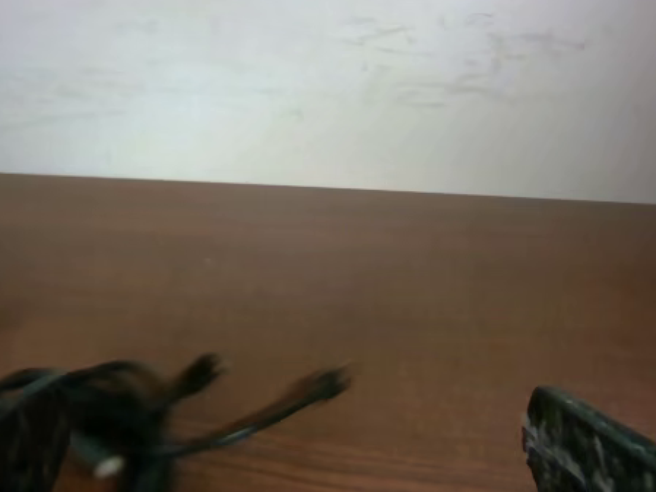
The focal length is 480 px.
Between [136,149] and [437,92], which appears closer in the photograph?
[437,92]

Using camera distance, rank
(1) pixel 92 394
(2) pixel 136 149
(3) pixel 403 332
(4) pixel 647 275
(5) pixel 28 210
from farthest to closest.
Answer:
(2) pixel 136 149 > (5) pixel 28 210 > (4) pixel 647 275 > (3) pixel 403 332 > (1) pixel 92 394

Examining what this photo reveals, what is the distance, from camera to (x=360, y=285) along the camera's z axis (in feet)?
1.454

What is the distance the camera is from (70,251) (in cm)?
48.2

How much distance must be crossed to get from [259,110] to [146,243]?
21.8 centimetres

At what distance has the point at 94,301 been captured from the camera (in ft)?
1.341

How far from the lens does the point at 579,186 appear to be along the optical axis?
1.985ft

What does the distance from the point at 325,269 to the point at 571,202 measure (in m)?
0.351

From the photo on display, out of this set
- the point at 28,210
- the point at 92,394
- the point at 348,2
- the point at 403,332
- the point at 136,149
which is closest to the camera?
the point at 92,394

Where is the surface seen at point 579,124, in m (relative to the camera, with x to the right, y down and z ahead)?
(0.294, -0.142, 0.569)

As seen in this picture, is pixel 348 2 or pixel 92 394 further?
pixel 348 2

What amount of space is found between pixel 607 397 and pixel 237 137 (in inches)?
18.84

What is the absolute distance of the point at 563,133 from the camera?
0.575 metres

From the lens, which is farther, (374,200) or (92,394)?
(374,200)

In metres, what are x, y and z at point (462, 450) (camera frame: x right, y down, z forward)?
(0.081, 0.124, 0.294)

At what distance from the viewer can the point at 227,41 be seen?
0.552 m

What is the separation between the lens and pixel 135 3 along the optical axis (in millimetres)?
538

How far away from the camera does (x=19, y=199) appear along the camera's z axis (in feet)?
1.935

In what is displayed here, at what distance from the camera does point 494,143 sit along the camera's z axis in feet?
1.927

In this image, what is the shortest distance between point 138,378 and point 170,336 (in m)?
0.047

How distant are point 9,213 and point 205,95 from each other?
0.280 m

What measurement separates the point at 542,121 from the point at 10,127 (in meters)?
0.693

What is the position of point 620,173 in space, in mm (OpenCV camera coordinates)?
(354, -89, 593)
